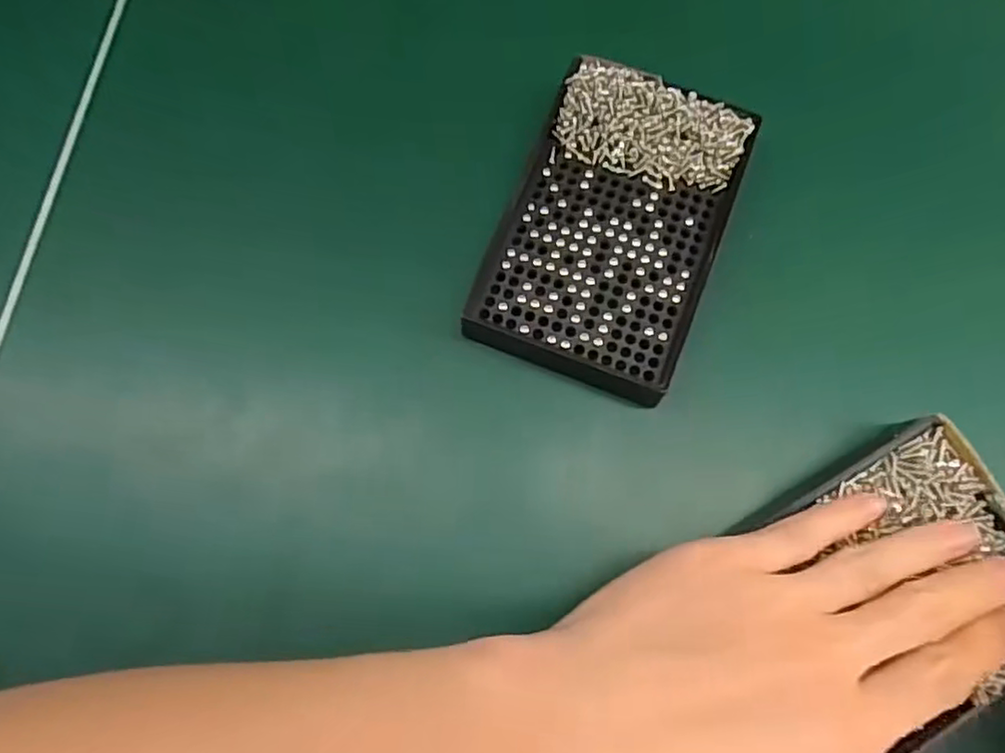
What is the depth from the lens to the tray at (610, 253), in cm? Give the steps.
Opposite edges: (668, 82), (556, 371)
True size across the view ≈ 13.1 cm
Size in the image = √((668 − 556)² + (371 − 82)²) = 310 px
Focal length ≈ 640 px
Distance = focal length × true size / size in the image = 640 × 13.1 / 310 = 27.0 cm
